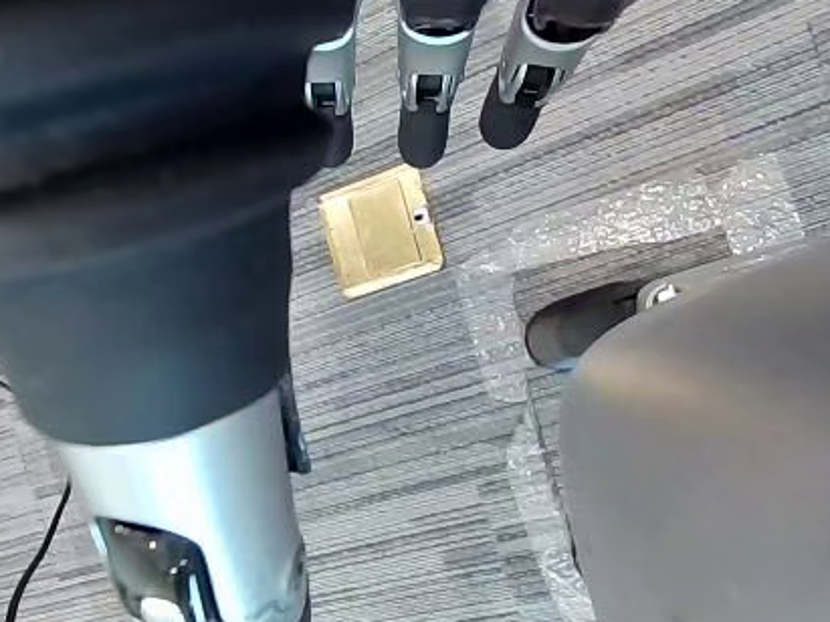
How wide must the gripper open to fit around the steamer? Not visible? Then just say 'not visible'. not visible
Wider than 2 in? I mean the brass floor plate. True or false? Not visible? Then just say 'not visible'. True
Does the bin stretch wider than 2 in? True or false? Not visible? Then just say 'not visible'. not visible
